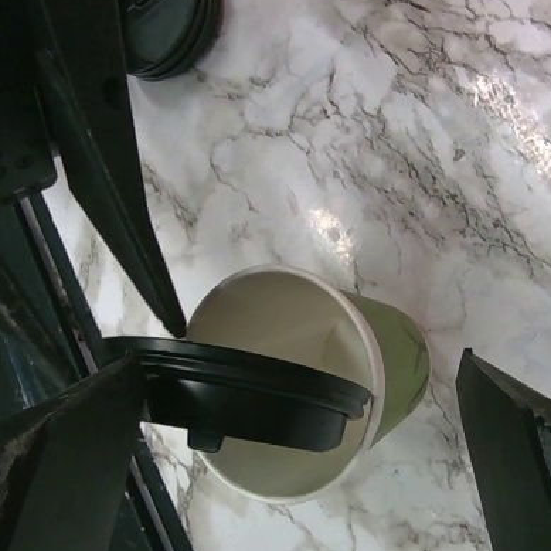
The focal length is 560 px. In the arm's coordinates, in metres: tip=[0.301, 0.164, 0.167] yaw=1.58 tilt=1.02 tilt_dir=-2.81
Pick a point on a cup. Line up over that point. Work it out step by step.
Cup: at (281, 312)
Spot straight below the gripper: (314, 371)
Gap right in the image ≈ -0.052 m
Gap up in the image ≈ 0.020 m
Image right, in the arm's axes = (cos(yaw), sin(yaw)) = (cos(1.58), sin(1.58)) = (-0.009, 1.000)
Image up, in the arm's axes = (-sin(yaw), cos(yaw)) = (-1.000, -0.009)
Move = gap right × image right + gap up × image up = -0.052 × (-0.009, 1.000) + 0.020 × (-1.000, -0.009) = (-0.020, -0.052) m
Target = tip + move = (0.301, 0.164) + (-0.020, -0.052) = (0.281, 0.112) m
Distance to move = √((-0.020)² + (-0.052)²) = 0.056 m
Lined up to begin with (within 0.02 m)? 0.056 ≥ 0.02, so no
